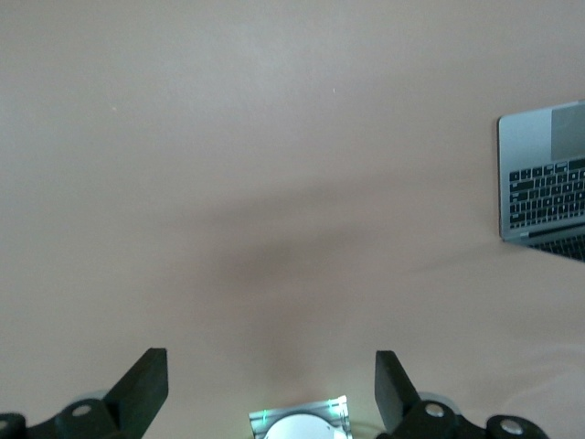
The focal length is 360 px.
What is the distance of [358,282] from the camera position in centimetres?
62.1

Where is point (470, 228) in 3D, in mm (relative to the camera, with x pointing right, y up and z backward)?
(300, -8, -605)

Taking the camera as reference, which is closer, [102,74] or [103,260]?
[102,74]

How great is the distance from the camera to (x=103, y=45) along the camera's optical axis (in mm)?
497

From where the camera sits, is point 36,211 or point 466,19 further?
point 36,211

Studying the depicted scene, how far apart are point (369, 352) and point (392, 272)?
0.542 feet

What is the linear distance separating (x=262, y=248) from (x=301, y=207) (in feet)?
0.31

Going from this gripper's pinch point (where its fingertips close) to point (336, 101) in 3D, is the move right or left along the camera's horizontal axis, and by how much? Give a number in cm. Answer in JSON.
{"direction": "right", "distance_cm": 7.3}

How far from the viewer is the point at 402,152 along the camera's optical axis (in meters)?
0.56

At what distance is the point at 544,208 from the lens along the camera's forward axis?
598mm

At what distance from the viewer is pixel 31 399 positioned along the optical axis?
648mm

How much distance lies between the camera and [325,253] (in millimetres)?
603

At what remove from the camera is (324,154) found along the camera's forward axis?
0.56 meters

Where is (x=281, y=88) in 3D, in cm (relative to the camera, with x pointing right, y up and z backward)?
(-2.1, 20.1, -52.7)

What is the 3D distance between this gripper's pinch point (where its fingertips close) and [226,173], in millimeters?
428

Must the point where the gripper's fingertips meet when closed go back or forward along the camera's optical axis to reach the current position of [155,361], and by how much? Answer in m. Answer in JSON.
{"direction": "back", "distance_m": 0.027}

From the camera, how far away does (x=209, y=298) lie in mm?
613

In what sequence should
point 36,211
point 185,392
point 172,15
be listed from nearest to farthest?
point 172,15 < point 36,211 < point 185,392

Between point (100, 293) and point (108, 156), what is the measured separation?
0.23 m

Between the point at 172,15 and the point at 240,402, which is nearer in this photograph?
the point at 172,15

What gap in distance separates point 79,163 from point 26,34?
0.597ft

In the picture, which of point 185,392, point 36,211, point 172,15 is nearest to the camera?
point 172,15

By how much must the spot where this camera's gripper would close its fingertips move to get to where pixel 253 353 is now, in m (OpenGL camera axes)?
(-0.066, -0.176, -0.484)

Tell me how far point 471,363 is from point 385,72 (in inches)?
22.01

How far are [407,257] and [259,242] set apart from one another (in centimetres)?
25.6

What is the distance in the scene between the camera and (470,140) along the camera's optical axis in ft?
1.85

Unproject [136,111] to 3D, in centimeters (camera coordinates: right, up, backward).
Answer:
(-23.6, 16.7, -52.4)
